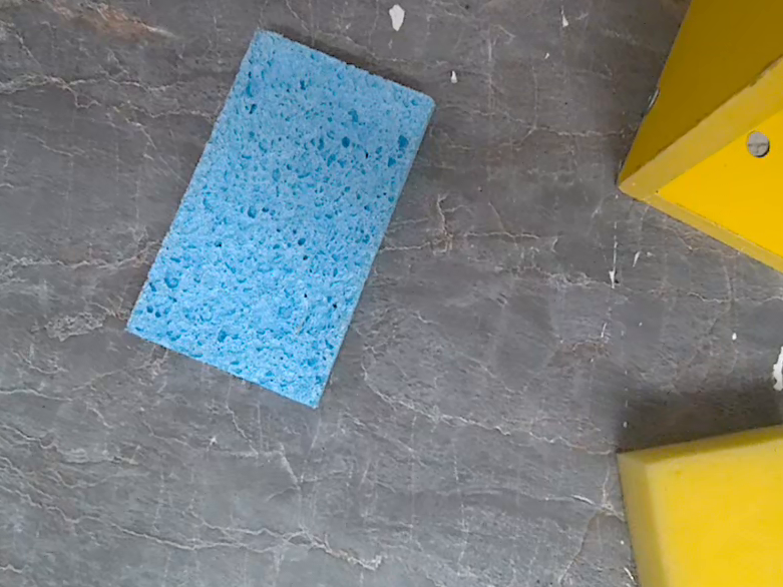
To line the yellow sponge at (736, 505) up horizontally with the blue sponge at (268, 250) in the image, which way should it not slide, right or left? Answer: right
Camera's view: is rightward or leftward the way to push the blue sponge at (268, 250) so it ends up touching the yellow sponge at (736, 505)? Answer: rightward
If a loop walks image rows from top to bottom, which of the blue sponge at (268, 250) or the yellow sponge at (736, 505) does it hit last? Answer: the yellow sponge
